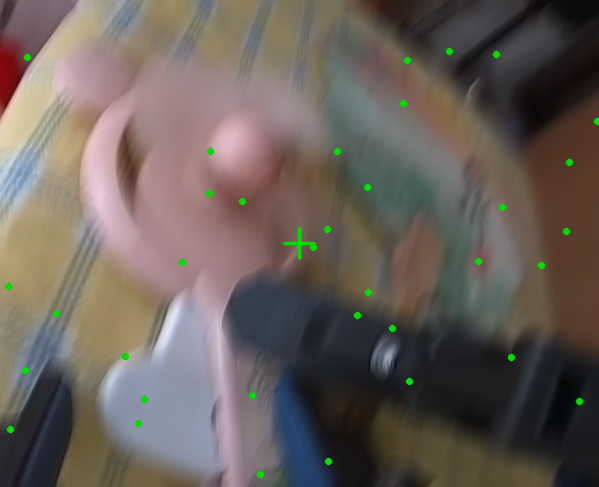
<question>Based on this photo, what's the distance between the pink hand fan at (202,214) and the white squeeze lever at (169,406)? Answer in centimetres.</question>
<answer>6.0</answer>
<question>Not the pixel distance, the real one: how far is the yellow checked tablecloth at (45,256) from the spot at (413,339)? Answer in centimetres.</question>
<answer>9.7</answer>
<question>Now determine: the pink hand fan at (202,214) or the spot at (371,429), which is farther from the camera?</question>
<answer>spot at (371,429)</answer>
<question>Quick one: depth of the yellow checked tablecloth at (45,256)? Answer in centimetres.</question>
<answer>12.7</answer>
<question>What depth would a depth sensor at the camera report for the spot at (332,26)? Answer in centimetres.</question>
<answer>30.6</answer>
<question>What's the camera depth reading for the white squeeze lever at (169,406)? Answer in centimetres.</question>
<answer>12.2</answer>
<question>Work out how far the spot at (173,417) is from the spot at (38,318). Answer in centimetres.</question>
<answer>4.4</answer>
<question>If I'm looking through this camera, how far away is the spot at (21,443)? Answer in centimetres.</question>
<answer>7.9</answer>
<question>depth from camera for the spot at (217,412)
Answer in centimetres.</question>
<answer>12.8</answer>
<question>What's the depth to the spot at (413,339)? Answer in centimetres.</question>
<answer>10.0</answer>
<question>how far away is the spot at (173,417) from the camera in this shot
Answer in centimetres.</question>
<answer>12.1</answer>
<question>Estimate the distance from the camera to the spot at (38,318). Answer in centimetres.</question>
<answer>11.8</answer>
